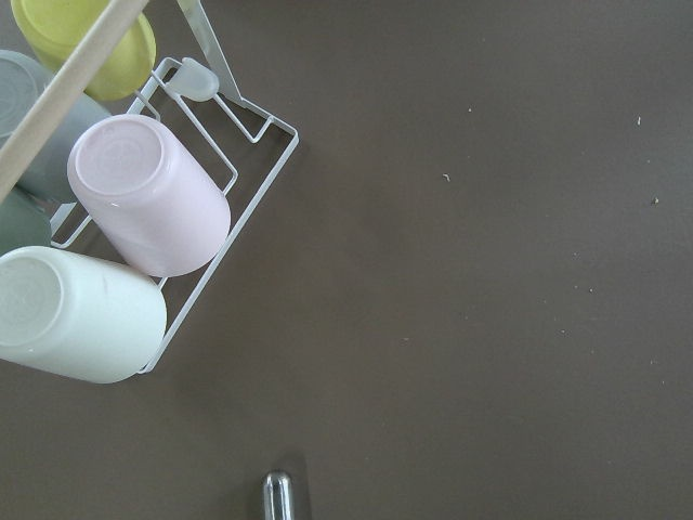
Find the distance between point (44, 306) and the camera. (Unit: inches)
approx. 9 inches
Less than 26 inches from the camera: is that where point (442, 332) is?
yes
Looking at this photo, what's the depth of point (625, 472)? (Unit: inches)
approx. 15 inches
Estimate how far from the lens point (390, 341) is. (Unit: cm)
approx. 40 centimeters
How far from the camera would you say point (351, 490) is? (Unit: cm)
approx. 38 centimeters
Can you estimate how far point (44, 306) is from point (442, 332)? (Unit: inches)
approx. 11 inches
